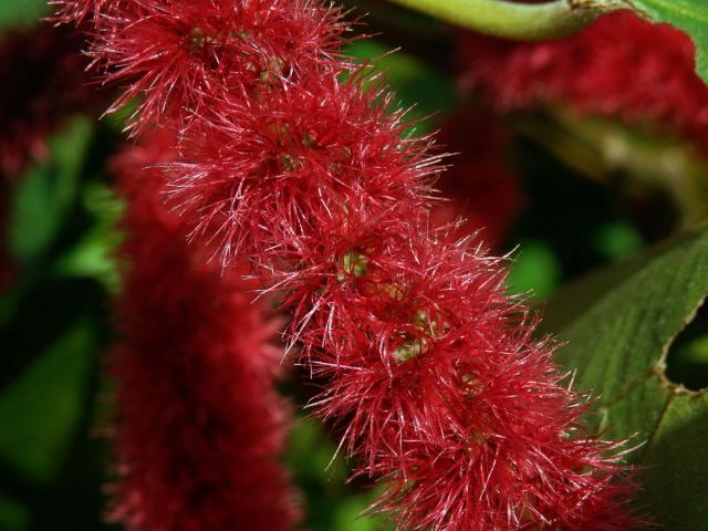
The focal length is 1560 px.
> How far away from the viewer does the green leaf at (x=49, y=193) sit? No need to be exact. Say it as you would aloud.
twenty-four centimetres
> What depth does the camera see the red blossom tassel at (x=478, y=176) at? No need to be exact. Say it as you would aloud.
twenty-two centimetres
